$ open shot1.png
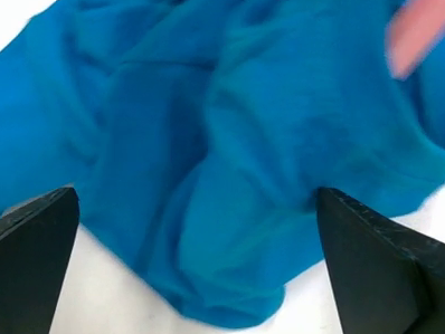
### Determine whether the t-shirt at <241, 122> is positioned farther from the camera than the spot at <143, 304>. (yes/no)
No.

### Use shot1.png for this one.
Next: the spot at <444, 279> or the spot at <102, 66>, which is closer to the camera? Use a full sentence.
When the spot at <444, 279> and the spot at <102, 66> are compared by distance to the camera, the closer is the spot at <444, 279>.

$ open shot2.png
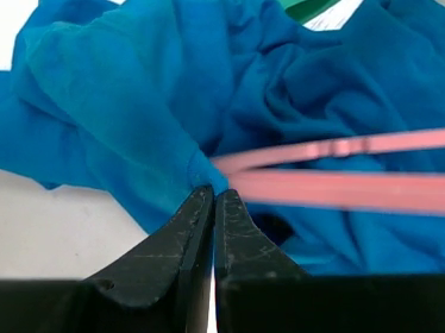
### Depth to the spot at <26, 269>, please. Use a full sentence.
The distance from the camera to the spot at <26, 269> comes out to 35.2 cm.

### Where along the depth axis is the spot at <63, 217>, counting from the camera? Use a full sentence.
The camera sees the spot at <63, 217> at a depth of 34.4 cm.

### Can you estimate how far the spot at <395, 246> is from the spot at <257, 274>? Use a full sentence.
As the crow flies, the spot at <257, 274> to the spot at <395, 246> is 17.6 cm.

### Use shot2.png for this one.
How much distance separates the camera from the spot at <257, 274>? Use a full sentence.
The camera sees the spot at <257, 274> at a depth of 8.1 cm.

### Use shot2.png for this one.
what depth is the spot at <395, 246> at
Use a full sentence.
The distance from the camera to the spot at <395, 246> comes out to 23.5 cm.

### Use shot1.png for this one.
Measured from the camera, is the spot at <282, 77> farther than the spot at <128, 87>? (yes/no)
No.

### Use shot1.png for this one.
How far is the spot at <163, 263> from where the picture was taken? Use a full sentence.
From the lens, the spot at <163, 263> is about 24.5 cm away.

